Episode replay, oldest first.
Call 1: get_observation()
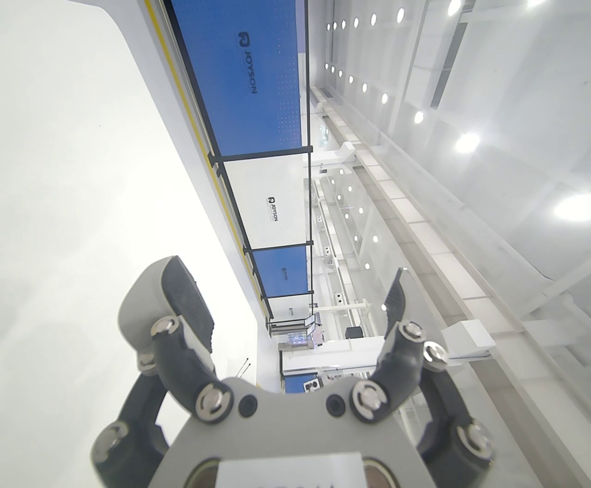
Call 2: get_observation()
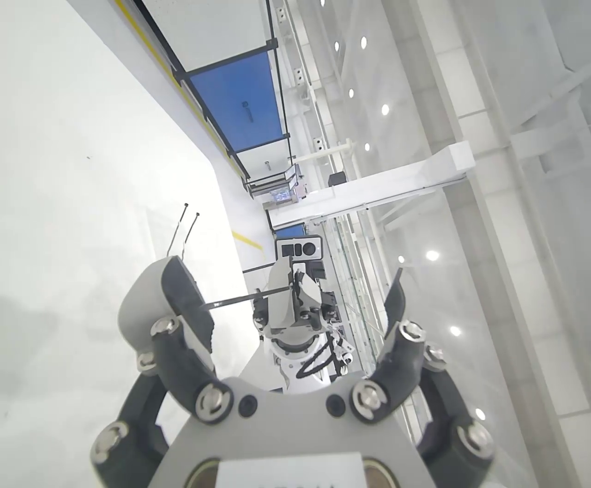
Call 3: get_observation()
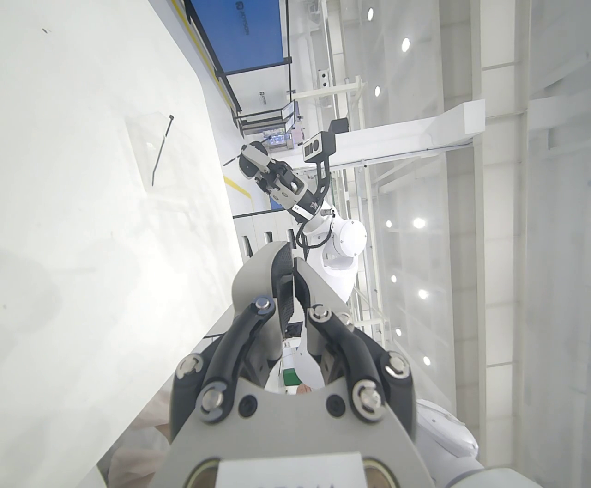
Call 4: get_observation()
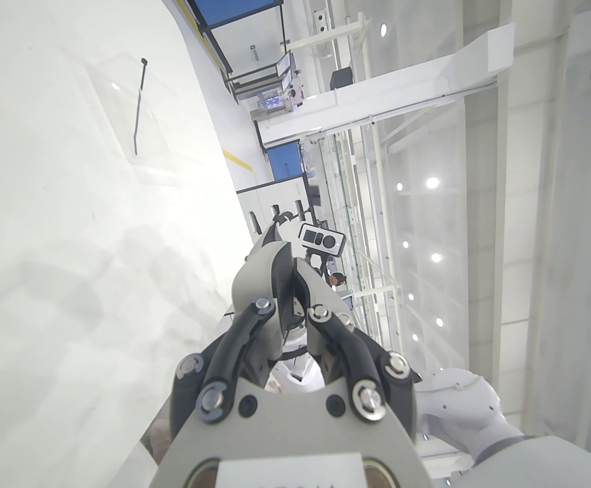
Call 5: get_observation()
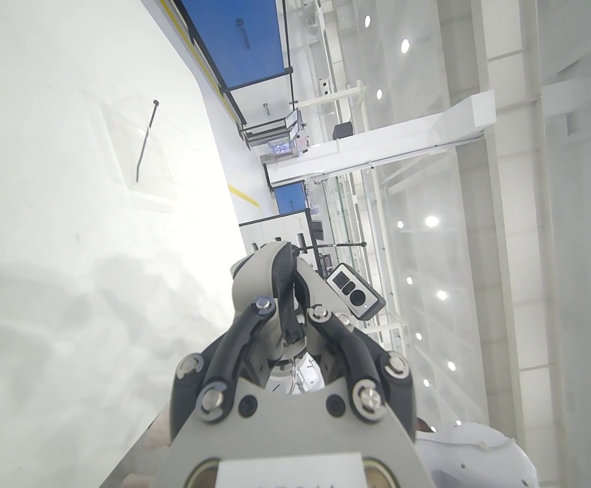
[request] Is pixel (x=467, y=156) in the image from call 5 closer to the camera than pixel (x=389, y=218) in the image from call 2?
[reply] yes
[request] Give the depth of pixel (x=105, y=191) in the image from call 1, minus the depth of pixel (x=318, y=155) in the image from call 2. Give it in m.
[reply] -4.59 metres
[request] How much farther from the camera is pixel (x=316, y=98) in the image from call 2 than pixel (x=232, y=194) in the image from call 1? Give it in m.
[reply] 2.73 metres
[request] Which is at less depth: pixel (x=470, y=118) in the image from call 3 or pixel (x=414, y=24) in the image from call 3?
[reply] pixel (x=470, y=118) in the image from call 3
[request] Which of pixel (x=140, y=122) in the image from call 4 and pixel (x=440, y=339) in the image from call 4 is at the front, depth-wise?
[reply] pixel (x=140, y=122) in the image from call 4
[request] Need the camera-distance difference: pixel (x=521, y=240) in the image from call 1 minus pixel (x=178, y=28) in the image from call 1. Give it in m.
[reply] 1.29 metres
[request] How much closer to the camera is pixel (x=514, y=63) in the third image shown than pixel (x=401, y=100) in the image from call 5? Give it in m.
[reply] 1.28 metres
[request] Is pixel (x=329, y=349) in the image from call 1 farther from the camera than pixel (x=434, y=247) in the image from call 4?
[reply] yes
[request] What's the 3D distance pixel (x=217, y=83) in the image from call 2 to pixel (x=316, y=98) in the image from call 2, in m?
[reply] 3.83 metres
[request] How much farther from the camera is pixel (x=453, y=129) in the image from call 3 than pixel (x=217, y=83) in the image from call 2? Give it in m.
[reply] 0.53 metres
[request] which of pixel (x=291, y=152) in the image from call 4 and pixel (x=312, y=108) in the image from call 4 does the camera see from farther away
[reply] pixel (x=291, y=152) in the image from call 4
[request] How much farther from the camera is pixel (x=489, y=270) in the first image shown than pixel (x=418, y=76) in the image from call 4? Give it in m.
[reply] 0.54 metres
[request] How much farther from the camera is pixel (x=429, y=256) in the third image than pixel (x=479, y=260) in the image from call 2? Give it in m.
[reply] 0.55 metres
